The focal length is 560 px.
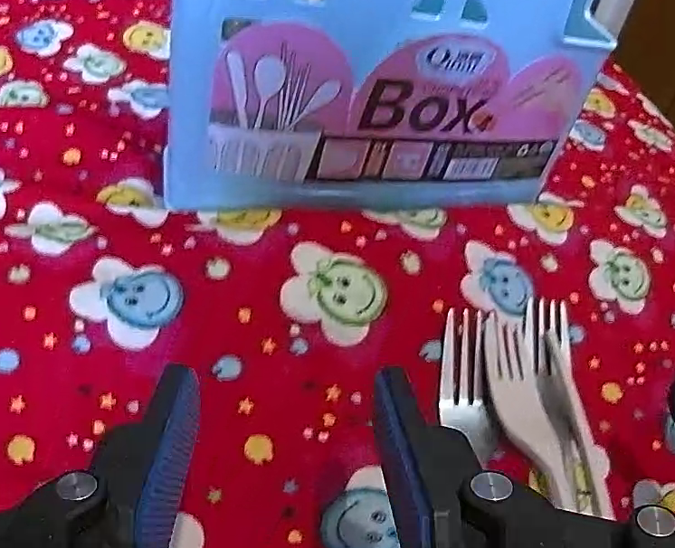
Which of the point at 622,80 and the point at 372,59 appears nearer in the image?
the point at 372,59

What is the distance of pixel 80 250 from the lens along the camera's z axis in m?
0.20

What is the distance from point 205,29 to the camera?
6.69 inches

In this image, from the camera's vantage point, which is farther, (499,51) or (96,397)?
(499,51)

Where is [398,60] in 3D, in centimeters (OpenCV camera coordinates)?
(2.2, -7.3, 18.3)

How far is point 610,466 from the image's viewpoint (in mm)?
186

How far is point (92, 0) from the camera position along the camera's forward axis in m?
0.34

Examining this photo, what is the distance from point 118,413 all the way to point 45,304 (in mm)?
47

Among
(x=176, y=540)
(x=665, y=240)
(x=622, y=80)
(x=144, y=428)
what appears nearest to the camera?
(x=144, y=428)

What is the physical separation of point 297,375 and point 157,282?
0.06 m

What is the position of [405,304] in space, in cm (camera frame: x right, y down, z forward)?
(2.6, 1.2, 21.0)

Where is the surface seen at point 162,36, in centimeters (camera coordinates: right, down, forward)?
(-11.2, -15.4, 32.7)

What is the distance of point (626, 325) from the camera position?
23.8 cm

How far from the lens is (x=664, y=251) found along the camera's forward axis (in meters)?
0.27

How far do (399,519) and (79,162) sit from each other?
223mm

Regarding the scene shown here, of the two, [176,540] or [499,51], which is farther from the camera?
[499,51]

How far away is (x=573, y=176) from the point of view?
32.6 centimetres

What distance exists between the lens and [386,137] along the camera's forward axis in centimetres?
21.6

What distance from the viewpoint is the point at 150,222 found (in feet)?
0.73

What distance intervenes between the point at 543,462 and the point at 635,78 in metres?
1.25

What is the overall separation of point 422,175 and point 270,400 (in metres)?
0.12

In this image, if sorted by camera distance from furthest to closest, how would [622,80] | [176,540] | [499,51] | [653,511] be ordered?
[622,80], [499,51], [176,540], [653,511]

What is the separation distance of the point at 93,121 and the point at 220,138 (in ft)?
0.34
